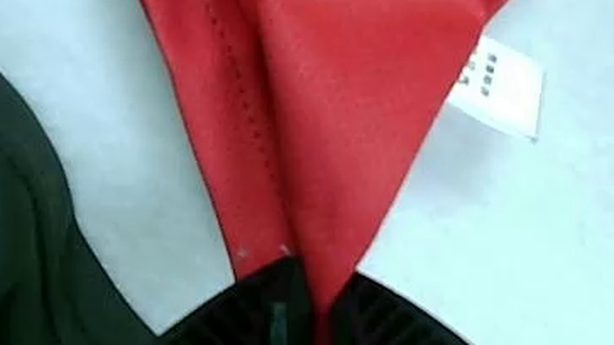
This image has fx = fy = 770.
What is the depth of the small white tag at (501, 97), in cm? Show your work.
Real span ≈ 1.4 cm
Opposite edges: (487, 126), (524, 56)
Apparent span = sqrt((524 - 487)^2 + (126 - 56)^2) = 79 px
Distance = focal length * real span / apparent span = 770 * 1.4 / 79 = 13.6 cm
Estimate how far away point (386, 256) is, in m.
0.155
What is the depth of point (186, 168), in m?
0.151
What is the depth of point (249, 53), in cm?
13.2
